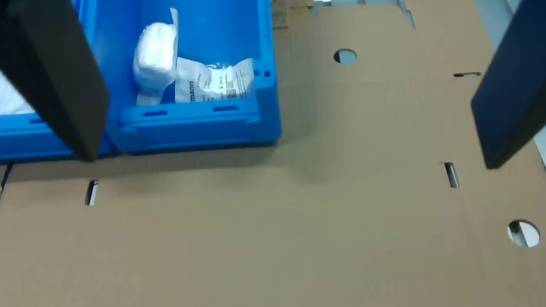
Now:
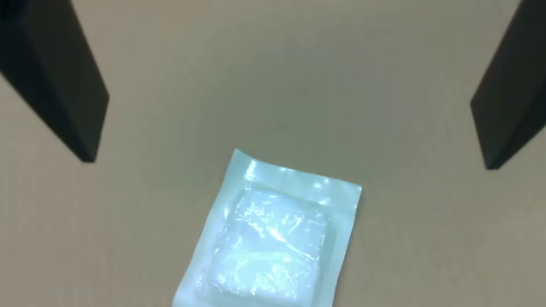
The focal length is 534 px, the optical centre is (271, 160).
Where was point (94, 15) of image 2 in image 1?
[165, 233]
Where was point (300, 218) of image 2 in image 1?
out of view
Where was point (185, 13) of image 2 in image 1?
[230, 236]
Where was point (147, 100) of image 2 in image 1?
[190, 306]
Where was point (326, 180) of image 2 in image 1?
out of view
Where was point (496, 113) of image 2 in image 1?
on the gripper
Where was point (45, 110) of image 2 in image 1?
on the gripper
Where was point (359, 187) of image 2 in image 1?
out of view
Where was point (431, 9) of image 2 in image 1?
[420, 249]
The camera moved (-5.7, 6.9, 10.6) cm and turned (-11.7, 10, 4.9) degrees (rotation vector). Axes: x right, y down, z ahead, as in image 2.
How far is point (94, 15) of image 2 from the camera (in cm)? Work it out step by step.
Match in image 1: (165, 233)
Lens distortion: small
Corrected for the turn = (165, 233) rotated by (11.7, -10, -4.9) degrees = (67, 138)
Disparity in y = 138 - 15 = 123 px
Pixels from centre = 138 - 160 = -22 px
Depth = (focal length · move down - pixels from centre · move ahead) / disparity = (534 · 6.9 - (-22) · 10.6) / 123 = (3684.6 - (-233.2)) / 123 = 3917.8 / 123 = 31.9 cm
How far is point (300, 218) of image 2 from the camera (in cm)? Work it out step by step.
Match in image 1: out of view, so can't triangulate
Estimated depth ≈ 23.8 cm
